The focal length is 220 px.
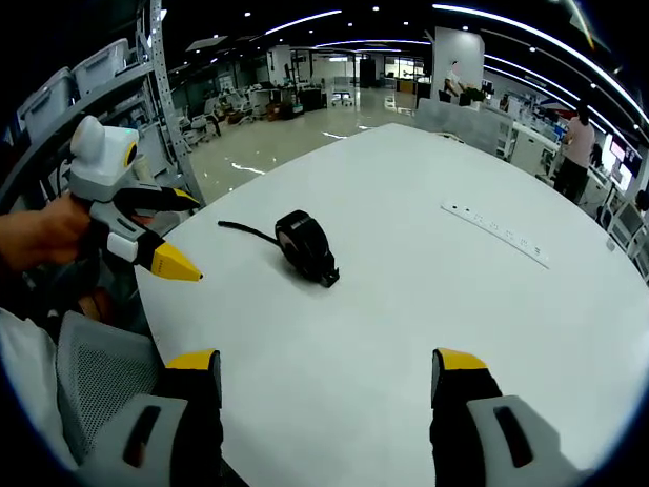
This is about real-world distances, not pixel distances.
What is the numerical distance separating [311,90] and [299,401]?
552.2cm

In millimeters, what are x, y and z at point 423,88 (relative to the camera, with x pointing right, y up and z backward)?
(2446, 3905, -4201)

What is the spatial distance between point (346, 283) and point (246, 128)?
4748 millimetres

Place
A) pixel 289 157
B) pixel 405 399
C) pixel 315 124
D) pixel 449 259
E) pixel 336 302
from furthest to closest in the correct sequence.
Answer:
pixel 315 124
pixel 289 157
pixel 449 259
pixel 336 302
pixel 405 399

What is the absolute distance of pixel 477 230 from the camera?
14.70 inches

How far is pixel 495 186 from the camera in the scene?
50.4cm

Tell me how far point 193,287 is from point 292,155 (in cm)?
264.6

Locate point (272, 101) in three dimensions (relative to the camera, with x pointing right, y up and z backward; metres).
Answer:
(-1.178, 3.223, -4.227)

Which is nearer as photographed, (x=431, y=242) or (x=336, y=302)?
(x=336, y=302)

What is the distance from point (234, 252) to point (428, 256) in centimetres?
33.2

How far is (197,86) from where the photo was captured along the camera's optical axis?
3.789 metres

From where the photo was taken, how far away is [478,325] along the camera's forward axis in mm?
240

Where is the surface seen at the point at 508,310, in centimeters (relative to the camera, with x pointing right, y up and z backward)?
(28.2, -10.2, -24.4)

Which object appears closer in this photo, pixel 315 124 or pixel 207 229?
pixel 207 229

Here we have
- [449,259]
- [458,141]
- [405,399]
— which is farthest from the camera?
[458,141]

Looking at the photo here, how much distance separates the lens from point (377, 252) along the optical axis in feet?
1.149

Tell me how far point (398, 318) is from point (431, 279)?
8.8cm

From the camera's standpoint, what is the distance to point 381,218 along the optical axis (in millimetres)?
414

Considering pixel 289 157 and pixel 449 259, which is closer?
pixel 449 259

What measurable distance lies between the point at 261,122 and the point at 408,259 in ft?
16.250

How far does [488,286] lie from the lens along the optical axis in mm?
281

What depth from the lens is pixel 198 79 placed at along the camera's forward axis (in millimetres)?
3681

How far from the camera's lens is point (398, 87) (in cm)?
477.2
